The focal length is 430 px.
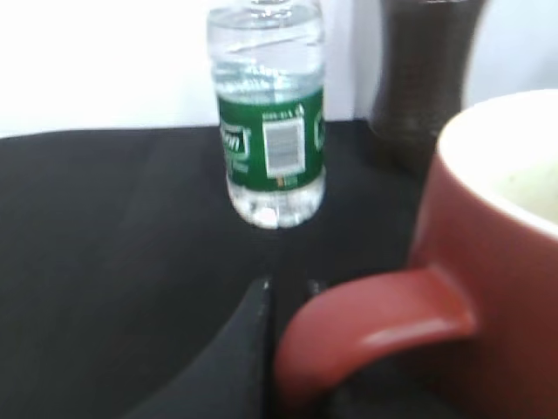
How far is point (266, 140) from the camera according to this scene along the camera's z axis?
0.22 metres

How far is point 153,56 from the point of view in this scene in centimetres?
33.5

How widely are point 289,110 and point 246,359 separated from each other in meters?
0.15

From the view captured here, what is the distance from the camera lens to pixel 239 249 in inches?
9.18

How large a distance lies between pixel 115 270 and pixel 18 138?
20.6 centimetres

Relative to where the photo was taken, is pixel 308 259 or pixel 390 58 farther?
pixel 390 58

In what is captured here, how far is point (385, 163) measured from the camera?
0.29m

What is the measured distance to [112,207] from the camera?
10.71 inches

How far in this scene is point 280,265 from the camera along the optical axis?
0.22 meters

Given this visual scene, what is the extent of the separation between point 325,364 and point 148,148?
293mm

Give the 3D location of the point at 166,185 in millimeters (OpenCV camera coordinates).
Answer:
(-76, -6, 289)

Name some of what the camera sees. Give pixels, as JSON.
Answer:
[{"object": "water bottle", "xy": [268, 131]}]

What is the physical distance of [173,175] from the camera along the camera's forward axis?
0.30 meters

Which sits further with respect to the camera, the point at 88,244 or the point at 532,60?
the point at 532,60

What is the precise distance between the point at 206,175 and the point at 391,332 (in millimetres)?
240

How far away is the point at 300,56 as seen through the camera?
199mm

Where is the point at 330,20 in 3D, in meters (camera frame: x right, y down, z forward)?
(0.037, -0.129, 0.319)

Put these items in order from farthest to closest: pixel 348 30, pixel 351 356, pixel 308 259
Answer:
pixel 348 30, pixel 308 259, pixel 351 356
